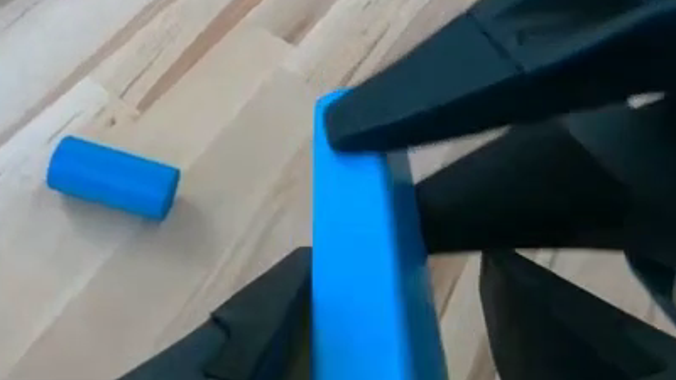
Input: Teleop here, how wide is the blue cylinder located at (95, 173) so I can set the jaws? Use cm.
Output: About 3.0 cm
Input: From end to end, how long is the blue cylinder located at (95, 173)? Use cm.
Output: About 6.4 cm
